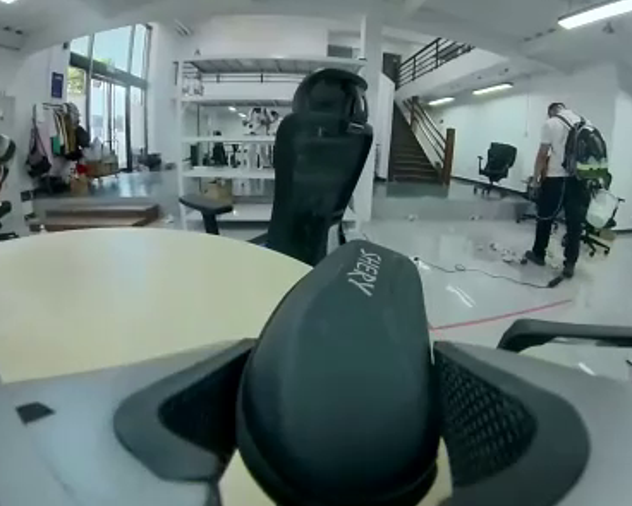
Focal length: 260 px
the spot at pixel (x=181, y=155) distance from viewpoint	248 cm
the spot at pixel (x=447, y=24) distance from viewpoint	237 cm
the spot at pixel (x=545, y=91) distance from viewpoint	292 cm
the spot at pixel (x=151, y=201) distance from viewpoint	327 cm
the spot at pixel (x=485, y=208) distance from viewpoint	353 cm
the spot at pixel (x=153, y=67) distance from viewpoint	594 cm
